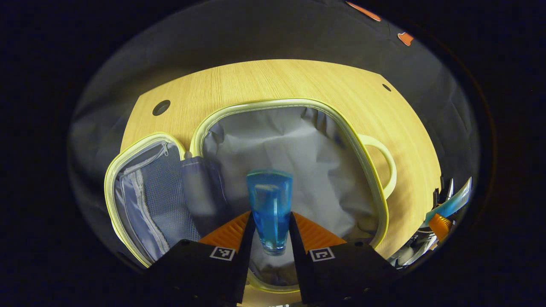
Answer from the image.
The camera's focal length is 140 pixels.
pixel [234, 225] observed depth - 4.3 in
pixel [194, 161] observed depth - 5.3 in
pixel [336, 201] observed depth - 7.6 in
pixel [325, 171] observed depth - 8.2 in
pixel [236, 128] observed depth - 7.7 in
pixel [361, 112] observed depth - 12.0 in
